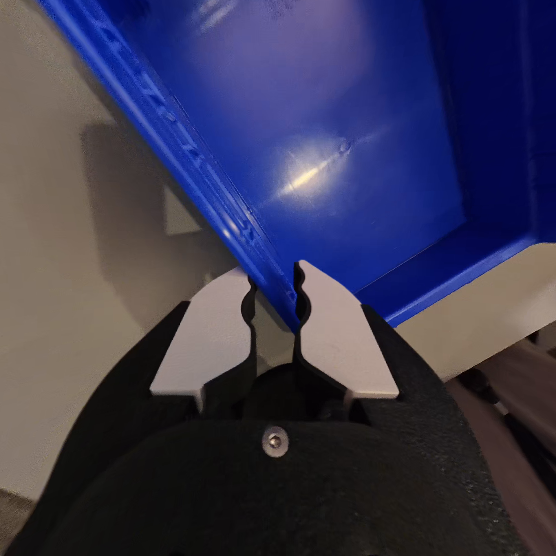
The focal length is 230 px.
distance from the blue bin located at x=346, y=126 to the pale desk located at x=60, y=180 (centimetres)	21.4
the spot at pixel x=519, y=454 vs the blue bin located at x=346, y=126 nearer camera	blue bin located at x=346, y=126
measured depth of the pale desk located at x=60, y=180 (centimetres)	16.5
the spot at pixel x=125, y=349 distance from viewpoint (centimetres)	22.7
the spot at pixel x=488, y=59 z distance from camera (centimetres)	15.5
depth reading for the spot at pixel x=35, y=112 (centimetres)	14.9
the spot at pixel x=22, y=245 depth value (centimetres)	17.7
